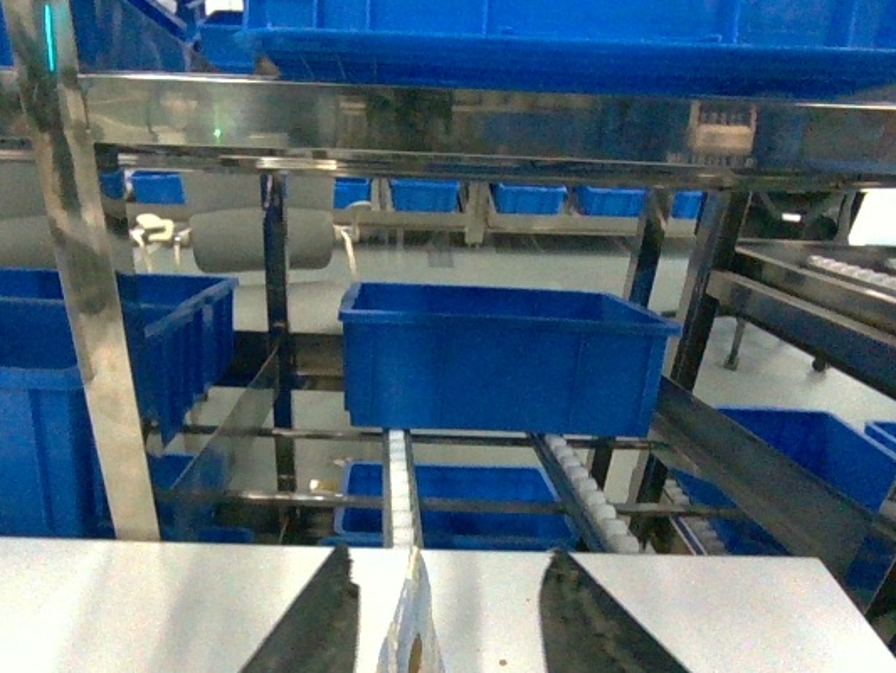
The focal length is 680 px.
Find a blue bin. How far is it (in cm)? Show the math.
Location: (421, 386)
Opposite edges: (345, 353), (659, 366)
Size in pixels = sqrt((659 - 345)^2 + (366 - 353)^2) = 314 px
Real size: about 44.1 cm
Distance = focal length * real size / size in pixels = 680 * 44.1 / 314 = 95.5 cm
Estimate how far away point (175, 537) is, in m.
0.589
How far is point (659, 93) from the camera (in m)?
0.426
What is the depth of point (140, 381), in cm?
49.3
